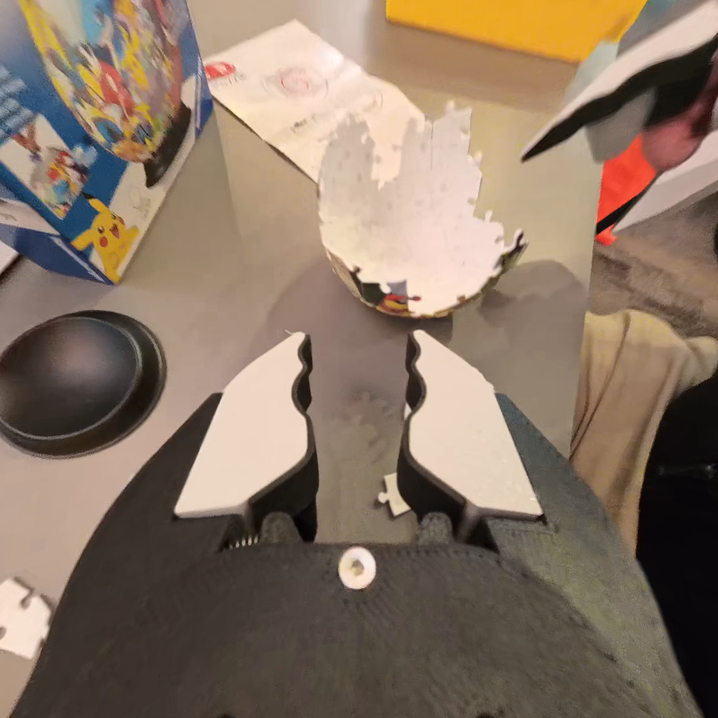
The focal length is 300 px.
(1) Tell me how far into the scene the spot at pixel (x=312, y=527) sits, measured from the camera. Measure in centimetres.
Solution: Estimated at 17.9 cm.
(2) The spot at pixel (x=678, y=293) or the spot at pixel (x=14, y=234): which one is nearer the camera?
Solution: The spot at pixel (x=14, y=234) is closest.
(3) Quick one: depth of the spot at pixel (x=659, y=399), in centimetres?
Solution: The spot at pixel (x=659, y=399) sits about 24.7 cm away.
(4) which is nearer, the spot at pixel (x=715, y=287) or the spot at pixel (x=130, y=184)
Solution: Should be the spot at pixel (x=130, y=184).
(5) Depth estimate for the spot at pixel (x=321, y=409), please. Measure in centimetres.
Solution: Somewhere near 20.2 cm.
